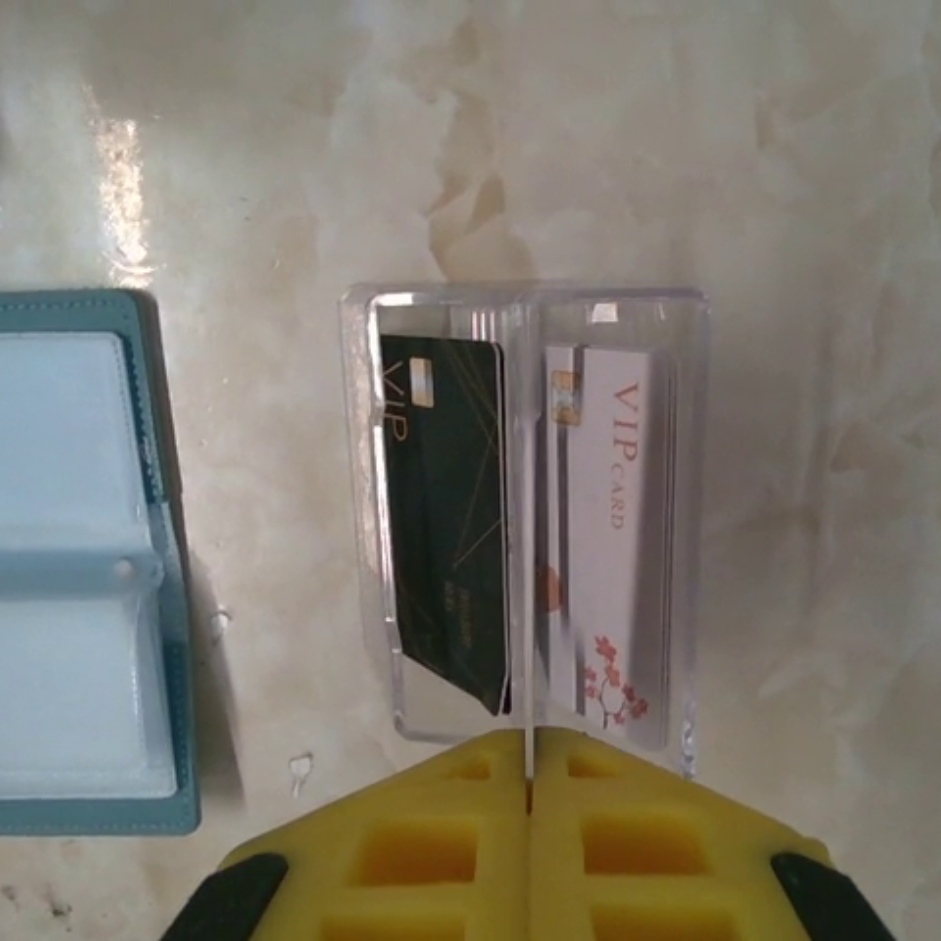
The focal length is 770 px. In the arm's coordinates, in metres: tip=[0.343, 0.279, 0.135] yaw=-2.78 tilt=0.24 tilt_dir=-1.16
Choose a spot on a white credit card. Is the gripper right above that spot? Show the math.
White credit card: pixel (602, 549)
Where the gripper would land: (534, 569)
Offset right in the image ≈ 0.015 m
Offset up in the image ≈ 0.005 m
Image right, in the arm's axes = (cos(yaw), sin(yaw)) = (cos(-2.78), sin(-2.78)) = (-0.935, -0.354)
Image up, in the arm's axes = (-sin(yaw), cos(yaw)) = (0.354, -0.935)
Move = offset right * image right + offset up * image up = 0.015 * (-0.935, -0.354) + 0.005 * (0.354, -0.935) = (-0.012, -0.010) m
New position = tip + move = (0.343, 0.279) + (-0.012, -0.010) = (0.331, 0.269) m
Distance to move = sqrt((-0.012)^2 + (-0.010)^2) = 0.016 m
Lined up (within 0.02 m)? 0.016 < 0.02, so yes
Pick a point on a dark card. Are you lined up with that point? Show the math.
Dark card: pixel (442, 383)
Where the gripper would land: (534, 569)
Offset right in the image ≈ -0.020 m
Offset up in the image ≈ 0.040 m
Image right, in the arm's axes = (cos(yaw), sin(yaw)) = (cos(-2.78), sin(-2.78)) = (-0.935, -0.354)
Image up, in the arm's axes = (-sin(yaw), cos(yaw)) = (0.354, -0.935)
Move = offset right * image right + offset up * image up = -0.020 * (-0.935, -0.354) + 0.040 * (0.354, -0.935) = (0.033, -0.030) m
New position = tip + move = (0.343, 0.279) + (0.033, -0.030) = (0.376, 0.249) m
Distance to move = sqrt(0.033^2 + (-0.030)^2) = 0.045 m
Lined up (within 0.02 m)? 0.045 >= 0.02, so no
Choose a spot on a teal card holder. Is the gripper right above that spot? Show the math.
Teal card holder: pixel (46, 642)
Where the gripper would land: (534, 569)
Offset right in the image ≈ -0.132 m
Offset up in the image ≈ -0.030 m
Image right, in the arm's axes = (cos(yaw), sin(yaw)) = (cos(-2.78), sin(-2.78)) = (-0.935, -0.354)
Image up, in the arm's axes = (-sin(yaw), cos(yaw)) = (0.354, -0.935)
Move = offset right * image right + offset up * image up = -0.132 * (-0.935, -0.354) + (-0.030) * (0.354, -0.935) = (0.113, 0.075) m
New position = tip + move = (0.343, 0.279) + (0.113, 0.075) = (0.456, 0.354) m
Distance to move = sqrt(0.113^2 + 0.075^2) = 0.136 m
Lined up (within 0.02 m)? 0.136 >= 0.02, so no
